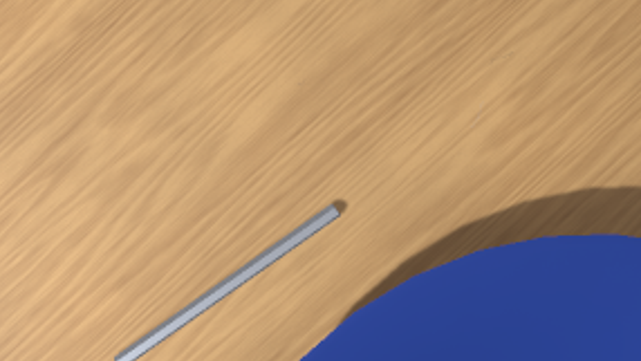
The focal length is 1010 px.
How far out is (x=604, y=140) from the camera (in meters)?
0.32

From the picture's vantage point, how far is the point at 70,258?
12.04 inches

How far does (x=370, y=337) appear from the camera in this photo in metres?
0.30

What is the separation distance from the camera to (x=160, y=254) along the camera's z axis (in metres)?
0.31
